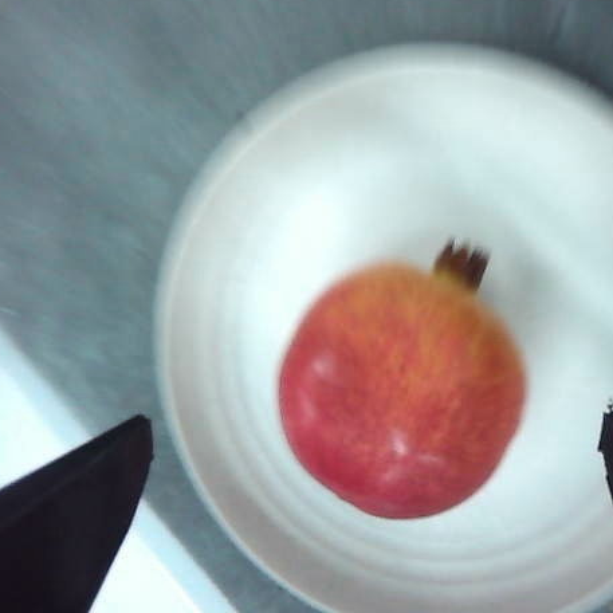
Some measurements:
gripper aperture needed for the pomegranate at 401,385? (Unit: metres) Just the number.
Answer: 0.069
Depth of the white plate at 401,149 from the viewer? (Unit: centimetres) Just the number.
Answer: 21.4
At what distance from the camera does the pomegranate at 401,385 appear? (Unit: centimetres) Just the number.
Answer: 15.1
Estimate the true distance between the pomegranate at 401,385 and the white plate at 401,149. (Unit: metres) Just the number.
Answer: 0.097
